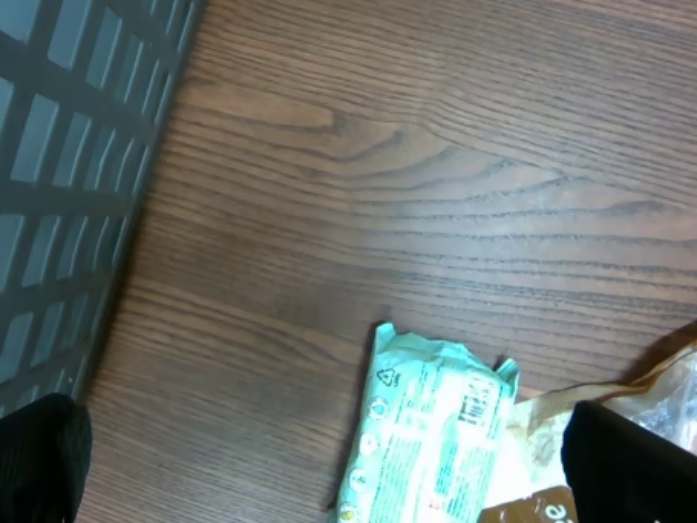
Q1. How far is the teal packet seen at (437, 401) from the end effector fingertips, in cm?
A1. 17.9 cm

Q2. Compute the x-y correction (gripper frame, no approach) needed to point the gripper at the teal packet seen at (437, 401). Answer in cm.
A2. 6.2 cm to the right; 11.2 cm down

